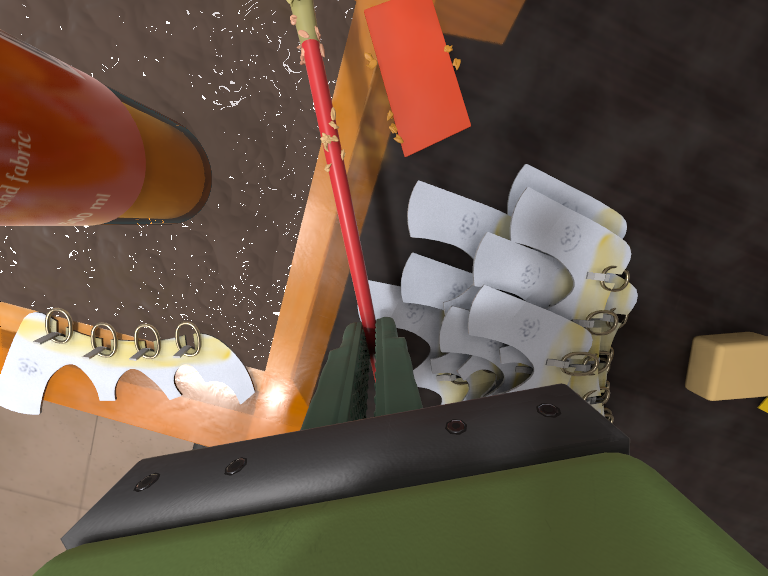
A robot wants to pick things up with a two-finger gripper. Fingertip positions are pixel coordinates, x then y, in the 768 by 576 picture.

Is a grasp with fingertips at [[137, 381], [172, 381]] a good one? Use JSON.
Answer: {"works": false, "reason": "misses"}

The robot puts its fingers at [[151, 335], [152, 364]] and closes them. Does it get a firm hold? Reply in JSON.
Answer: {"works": true}

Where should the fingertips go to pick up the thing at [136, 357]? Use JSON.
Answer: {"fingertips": [[129, 347], [165, 346]]}

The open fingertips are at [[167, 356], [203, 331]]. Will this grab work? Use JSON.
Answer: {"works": true}

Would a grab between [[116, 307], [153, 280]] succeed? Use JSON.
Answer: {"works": false, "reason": "misses"}

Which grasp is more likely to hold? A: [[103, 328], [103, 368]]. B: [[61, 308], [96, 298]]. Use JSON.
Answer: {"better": "A", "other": "misses"}

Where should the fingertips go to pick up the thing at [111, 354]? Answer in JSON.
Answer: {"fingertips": [[100, 362], [105, 334]]}

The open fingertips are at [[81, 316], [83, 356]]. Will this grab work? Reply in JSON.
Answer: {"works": false, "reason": "misses"}

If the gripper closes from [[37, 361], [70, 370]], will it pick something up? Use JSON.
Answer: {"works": false, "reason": "misses"}

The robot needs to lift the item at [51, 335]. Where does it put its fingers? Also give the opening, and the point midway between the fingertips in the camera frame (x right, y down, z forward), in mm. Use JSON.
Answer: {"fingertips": [[27, 326], [87, 341]], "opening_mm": 44, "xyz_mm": [-255, 36, 220]}

